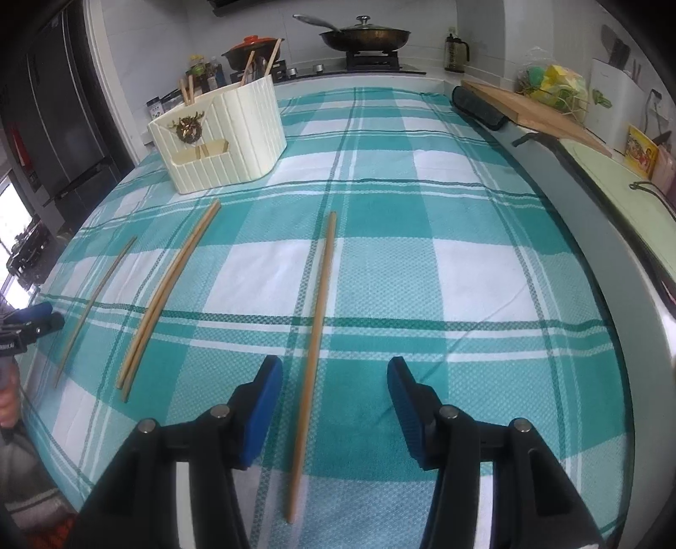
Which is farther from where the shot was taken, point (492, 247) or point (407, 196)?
point (407, 196)

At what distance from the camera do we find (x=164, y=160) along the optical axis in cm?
26.1

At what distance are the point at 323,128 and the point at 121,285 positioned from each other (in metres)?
0.386

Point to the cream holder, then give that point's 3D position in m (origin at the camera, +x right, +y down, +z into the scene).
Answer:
[224,139], at (-0.126, -0.176, 0.243)

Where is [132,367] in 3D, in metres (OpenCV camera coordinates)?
(-0.160, 0.060, 0.156)

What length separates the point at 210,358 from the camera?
15.8 cm

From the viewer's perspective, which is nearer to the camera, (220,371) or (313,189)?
(220,371)

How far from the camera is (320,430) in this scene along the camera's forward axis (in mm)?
125

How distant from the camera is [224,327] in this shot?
17.1 centimetres

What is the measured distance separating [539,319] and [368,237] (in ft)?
0.487

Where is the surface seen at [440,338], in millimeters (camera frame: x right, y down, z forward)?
(65, 28, 148)

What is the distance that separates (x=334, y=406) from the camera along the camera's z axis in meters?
0.133

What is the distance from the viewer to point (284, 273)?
19.4 cm

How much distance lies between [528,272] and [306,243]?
0.186 meters

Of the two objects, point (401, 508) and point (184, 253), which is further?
point (184, 253)

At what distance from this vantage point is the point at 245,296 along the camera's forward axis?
0.608 ft

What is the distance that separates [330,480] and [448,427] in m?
0.078

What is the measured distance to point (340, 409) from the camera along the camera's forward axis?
131 millimetres
